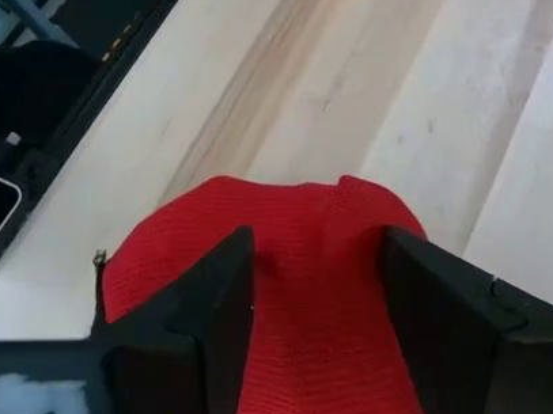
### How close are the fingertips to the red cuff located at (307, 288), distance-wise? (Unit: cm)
1.1 centimetres away.

